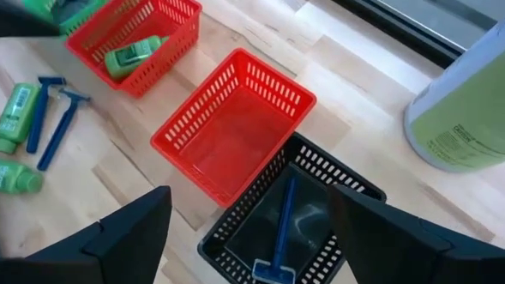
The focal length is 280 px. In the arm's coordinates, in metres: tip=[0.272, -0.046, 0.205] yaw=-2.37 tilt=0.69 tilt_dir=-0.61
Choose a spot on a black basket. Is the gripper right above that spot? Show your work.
Black basket: at (239, 239)
Spot straight below the gripper: (268, 230)
Offset right in the image ≈ -0.032 m
Offset up in the image ≈ -0.010 m
Image right, in the arm's axes = (cos(yaw), sin(yaw)) = (cos(-2.37), sin(-2.37)) = (-0.717, -0.697)
Image up, in the arm's axes = (-sin(yaw), cos(yaw)) = (0.697, -0.717)
Move = offset right × image right + offset up × image up = -0.032 × (-0.717, -0.697) + (-0.010) × (0.697, -0.717) = (0.016, 0.029) m
Target = tip + move = (0.272, -0.046) + (0.016, 0.029) = (0.288, -0.017) m
Length of the move = √(0.016² + 0.029²) = 0.033 m
Lined up (within 0.02 m)? 0.033 ≥ 0.02, so no
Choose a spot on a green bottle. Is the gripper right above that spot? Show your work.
Green bottle: at (3, 175)
Spot straight below the gripper: (268, 230)
Offset right in the image ≈ -0.320 m
Offset up in the image ≈ 0.063 m
Image right, in the arm's axes = (cos(yaw), sin(yaw)) = (cos(-2.37), sin(-2.37)) = (-0.717, -0.697)
Image up, in the arm's axes = (-sin(yaw), cos(yaw)) = (0.697, -0.717)
Move = offset right × image right + offset up × image up = -0.320 × (-0.717, -0.697) + 0.063 × (0.697, -0.717) = (0.273, 0.178) m
Target = tip + move = (0.272, -0.046) + (0.273, 0.178) = (0.545, 0.132) m
Length of the move = √(0.273² + 0.178²) = 0.326 m
Lined up (within 0.02 m)? 0.326 ≥ 0.02, so no
